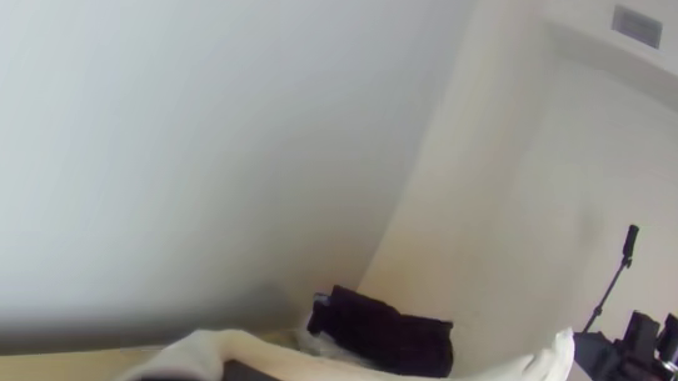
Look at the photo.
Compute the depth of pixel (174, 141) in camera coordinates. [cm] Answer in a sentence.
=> Pixel (174, 141) has a depth from the camera of 74.6 cm.
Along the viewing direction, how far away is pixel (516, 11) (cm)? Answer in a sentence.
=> From the lens, pixel (516, 11) is about 143.0 cm away.
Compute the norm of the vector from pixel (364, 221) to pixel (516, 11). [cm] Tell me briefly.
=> Straight-line distance, pixel (364, 221) to pixel (516, 11): 99.6 cm.
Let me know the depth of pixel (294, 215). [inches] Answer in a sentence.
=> In this image, the depth of pixel (294, 215) is roughly 41.1 in.
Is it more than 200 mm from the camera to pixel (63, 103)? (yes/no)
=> yes
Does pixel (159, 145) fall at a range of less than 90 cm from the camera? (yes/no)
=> yes
